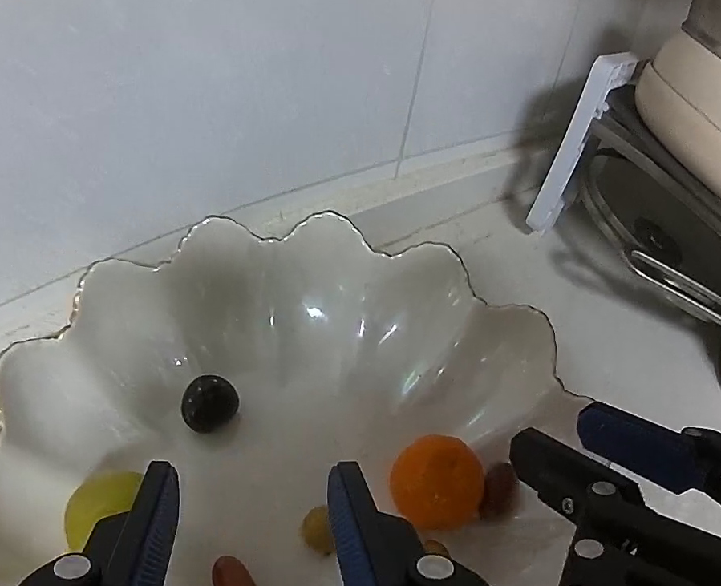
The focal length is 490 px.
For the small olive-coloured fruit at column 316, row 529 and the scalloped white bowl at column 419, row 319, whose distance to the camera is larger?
The scalloped white bowl.
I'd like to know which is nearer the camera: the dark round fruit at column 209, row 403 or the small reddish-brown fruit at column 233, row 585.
The small reddish-brown fruit.
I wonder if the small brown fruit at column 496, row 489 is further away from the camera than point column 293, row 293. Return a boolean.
False
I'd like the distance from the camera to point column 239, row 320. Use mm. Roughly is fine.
Around 253 mm.
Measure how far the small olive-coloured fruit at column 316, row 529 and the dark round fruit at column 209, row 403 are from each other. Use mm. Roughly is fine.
Around 78 mm.
